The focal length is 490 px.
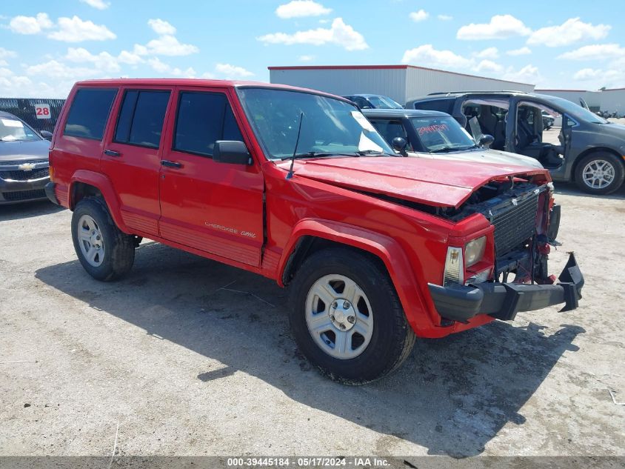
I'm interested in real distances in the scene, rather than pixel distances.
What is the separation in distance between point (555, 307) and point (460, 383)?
1.83m

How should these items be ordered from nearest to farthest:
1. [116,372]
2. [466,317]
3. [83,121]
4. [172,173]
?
[466,317], [116,372], [172,173], [83,121]

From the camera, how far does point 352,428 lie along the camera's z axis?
2.88 metres

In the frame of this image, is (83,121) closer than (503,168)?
No

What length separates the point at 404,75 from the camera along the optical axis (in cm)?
2985

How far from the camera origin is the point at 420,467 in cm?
257

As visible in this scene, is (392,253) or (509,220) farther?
(509,220)

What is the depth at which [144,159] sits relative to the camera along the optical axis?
4.47m

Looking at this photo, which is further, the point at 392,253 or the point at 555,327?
the point at 555,327

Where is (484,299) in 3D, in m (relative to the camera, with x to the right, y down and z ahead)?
(1.01, 0.38, 2.89)

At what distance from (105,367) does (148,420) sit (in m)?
0.79

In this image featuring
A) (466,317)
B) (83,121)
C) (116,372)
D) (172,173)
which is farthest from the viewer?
(83,121)

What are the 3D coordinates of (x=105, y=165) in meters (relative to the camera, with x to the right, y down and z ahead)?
(-2.02, -0.67, 4.83)

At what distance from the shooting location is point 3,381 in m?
3.35

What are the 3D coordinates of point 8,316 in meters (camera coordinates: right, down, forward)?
(-2.71, 0.73, 4.41)

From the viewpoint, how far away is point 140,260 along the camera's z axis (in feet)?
19.6

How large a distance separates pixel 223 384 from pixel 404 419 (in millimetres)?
1210

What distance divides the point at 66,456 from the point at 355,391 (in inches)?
67.7

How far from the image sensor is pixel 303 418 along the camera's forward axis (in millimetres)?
2975

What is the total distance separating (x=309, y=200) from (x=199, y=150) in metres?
1.26

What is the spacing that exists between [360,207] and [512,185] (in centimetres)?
132

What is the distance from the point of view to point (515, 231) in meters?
3.62

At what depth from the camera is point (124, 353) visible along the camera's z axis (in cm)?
374
